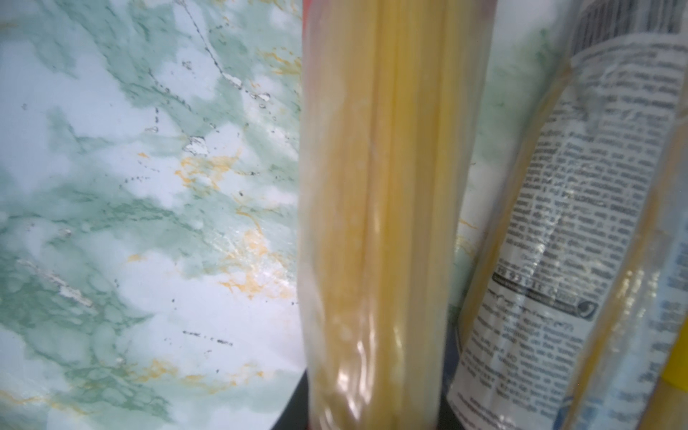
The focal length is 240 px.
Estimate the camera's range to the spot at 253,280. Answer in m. I'd estimate 0.126 metres.
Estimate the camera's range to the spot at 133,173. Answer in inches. The depth is 4.9 inches.
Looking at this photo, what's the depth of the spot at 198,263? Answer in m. Roughly 0.126 metres.
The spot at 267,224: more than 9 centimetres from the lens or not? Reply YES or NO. YES.
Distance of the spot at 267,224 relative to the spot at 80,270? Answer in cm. approx 10.4 centimetres
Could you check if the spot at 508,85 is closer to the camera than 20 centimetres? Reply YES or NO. YES.
